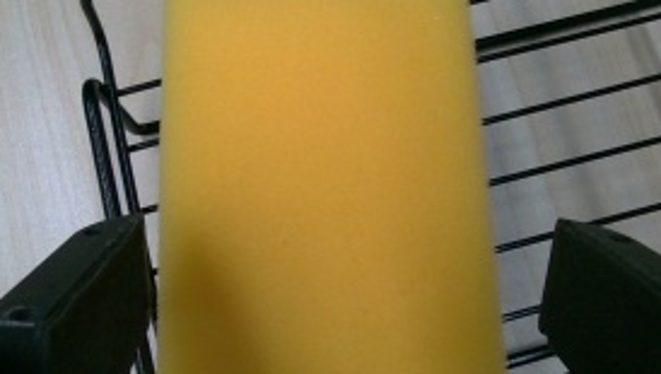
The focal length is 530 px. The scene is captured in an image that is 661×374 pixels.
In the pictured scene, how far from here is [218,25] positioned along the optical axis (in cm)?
11.5

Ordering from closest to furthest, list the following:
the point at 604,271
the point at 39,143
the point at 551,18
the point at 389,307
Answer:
the point at 604,271
the point at 389,307
the point at 39,143
the point at 551,18

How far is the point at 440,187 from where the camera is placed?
11.0 centimetres

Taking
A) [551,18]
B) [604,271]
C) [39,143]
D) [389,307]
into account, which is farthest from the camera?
[551,18]

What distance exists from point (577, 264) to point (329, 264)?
4.4 cm

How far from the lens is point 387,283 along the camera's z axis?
0.104 meters

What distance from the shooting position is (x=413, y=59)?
0.116 metres

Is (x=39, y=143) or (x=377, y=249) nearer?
(x=377, y=249)

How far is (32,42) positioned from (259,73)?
12.1cm

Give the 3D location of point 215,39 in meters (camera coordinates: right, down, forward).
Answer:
(-0.025, -0.032, 0.114)

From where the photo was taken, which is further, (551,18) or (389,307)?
(551,18)

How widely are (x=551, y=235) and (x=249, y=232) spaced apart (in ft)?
0.380

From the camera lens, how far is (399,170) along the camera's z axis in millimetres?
110

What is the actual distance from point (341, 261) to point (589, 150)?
0.407 feet

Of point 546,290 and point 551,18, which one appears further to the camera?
point 551,18

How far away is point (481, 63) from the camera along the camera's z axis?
19.2cm

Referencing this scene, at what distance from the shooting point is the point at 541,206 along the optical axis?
0.599 ft

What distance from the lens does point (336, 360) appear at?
100 millimetres

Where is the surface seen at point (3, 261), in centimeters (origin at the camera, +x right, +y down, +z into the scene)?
(-11.0, 2.5, 16.8)

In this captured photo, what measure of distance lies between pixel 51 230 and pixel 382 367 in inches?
5.03

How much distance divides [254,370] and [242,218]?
3.0 centimetres

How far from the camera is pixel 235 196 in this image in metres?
0.107

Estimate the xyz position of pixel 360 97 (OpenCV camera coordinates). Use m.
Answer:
(0.006, -0.019, 0.113)
